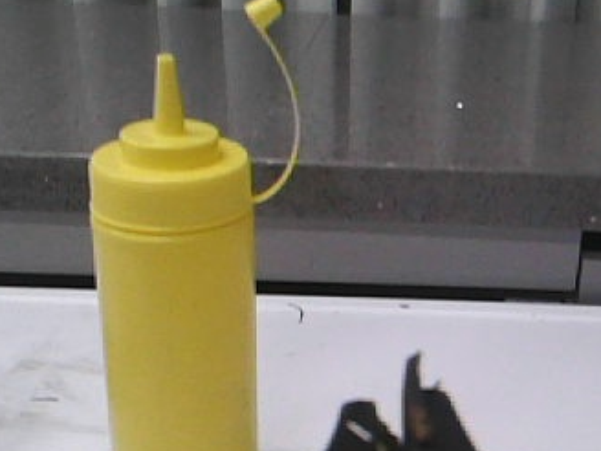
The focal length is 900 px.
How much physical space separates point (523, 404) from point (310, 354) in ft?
0.425

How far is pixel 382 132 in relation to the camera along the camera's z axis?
64.6 cm

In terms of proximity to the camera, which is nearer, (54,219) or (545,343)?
(545,343)

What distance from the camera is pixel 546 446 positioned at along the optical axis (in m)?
0.449

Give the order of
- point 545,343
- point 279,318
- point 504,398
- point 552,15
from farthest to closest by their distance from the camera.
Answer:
point 552,15 → point 279,318 → point 545,343 → point 504,398

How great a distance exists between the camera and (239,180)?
0.352 metres

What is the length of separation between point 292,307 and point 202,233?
0.261 m

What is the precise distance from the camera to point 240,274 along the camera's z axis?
1.184ft

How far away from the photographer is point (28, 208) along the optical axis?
60.4 centimetres

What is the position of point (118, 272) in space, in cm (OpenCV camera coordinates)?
(-6.8, 1.8, 34.7)

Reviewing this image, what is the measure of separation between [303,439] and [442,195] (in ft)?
0.622

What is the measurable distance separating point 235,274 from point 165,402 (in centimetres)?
5.8

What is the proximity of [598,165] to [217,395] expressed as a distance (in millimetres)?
324

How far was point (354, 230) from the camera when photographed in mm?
602

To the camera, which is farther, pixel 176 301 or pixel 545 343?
pixel 545 343

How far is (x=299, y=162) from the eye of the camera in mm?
579

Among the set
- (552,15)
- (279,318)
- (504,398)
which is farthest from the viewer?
(552,15)

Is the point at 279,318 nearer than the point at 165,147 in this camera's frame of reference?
No

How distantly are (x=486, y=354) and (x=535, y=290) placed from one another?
92 millimetres

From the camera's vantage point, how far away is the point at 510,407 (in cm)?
48.2

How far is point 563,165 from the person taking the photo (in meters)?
0.574

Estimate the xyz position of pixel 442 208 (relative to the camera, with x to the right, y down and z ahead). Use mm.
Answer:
(91, -11, 573)

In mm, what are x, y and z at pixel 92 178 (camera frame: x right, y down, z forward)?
(-78, -18, 348)
